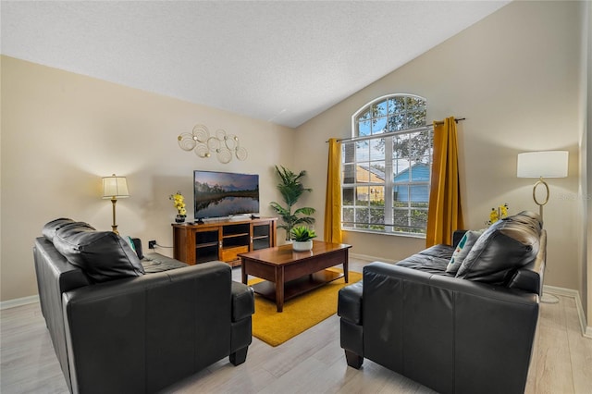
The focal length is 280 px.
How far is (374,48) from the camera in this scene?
12.0 feet

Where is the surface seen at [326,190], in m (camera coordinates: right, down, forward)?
(0.55, -0.13, 5.20)

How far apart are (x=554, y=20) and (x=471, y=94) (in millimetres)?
1007

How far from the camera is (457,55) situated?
382 cm

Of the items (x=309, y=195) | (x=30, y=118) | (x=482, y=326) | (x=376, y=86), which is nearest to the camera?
(x=482, y=326)

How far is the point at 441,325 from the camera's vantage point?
141 centimetres

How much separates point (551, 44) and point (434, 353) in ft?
12.1

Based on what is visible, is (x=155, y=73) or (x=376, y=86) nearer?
(x=155, y=73)

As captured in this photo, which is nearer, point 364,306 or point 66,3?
point 364,306

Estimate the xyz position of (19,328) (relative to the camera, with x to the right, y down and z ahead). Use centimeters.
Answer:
(-228, 109, 234)

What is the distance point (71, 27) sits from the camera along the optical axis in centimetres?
253

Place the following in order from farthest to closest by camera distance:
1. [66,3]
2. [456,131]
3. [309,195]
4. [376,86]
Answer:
[309,195] → [376,86] → [456,131] → [66,3]

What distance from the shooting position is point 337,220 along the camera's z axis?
196 inches

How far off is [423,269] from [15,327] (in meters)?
3.38

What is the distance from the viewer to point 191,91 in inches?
153

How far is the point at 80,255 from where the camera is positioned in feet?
4.33

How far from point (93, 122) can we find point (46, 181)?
2.70 feet

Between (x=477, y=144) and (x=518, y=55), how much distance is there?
3.54ft

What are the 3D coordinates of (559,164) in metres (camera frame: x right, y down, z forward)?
(2.58, -0.32, 2.78)

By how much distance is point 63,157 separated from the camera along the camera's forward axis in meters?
3.09

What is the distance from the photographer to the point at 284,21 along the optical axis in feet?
9.64

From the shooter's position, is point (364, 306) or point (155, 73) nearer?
point (364, 306)

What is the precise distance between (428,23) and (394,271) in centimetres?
330
